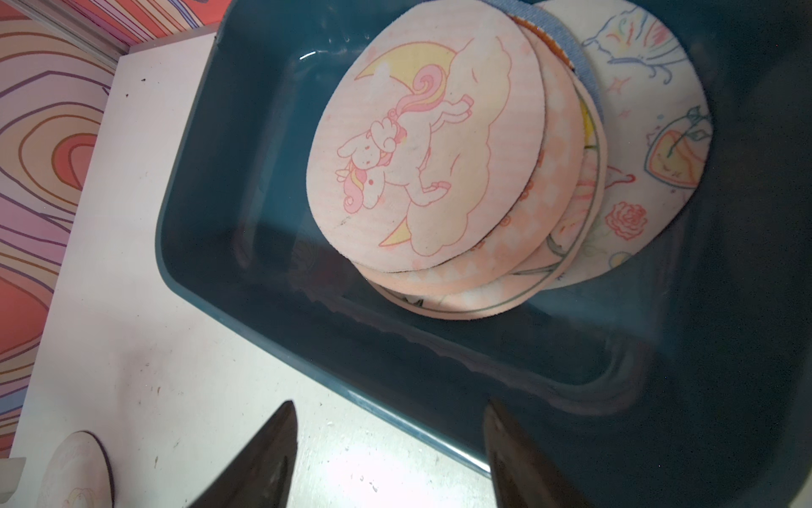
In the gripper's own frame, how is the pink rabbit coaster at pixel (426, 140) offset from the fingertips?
Go 2.1 centimetres right, 6.6 centimetres up and 13.6 centimetres forward.

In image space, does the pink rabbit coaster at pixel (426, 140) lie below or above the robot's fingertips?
The pink rabbit coaster at pixel (426, 140) appears above the robot's fingertips in the picture.

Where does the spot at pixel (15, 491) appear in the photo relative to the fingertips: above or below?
The spot at pixel (15, 491) appears below the fingertips in the photo.

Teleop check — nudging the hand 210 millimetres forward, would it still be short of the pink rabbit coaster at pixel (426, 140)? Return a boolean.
False

